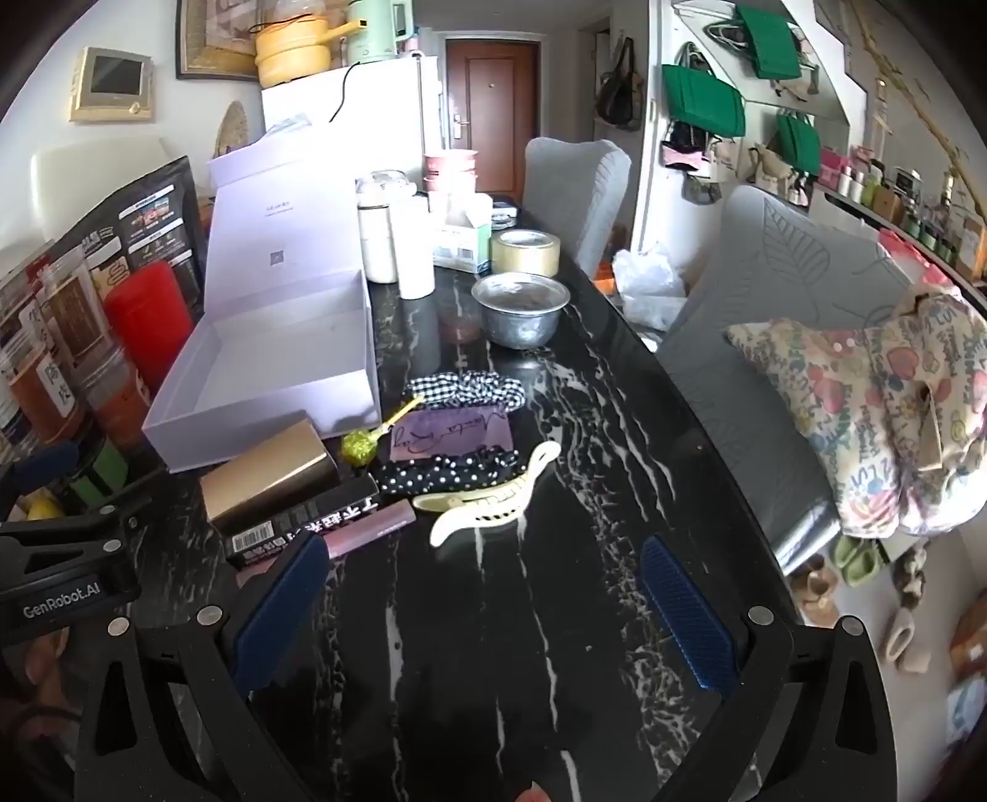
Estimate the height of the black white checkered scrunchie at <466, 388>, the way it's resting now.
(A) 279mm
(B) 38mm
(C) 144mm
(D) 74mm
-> B
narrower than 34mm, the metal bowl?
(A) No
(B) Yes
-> A
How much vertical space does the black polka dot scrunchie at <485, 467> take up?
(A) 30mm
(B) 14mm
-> A
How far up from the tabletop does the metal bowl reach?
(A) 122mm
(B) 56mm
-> B
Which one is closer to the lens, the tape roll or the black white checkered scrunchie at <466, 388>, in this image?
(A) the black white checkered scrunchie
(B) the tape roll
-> A
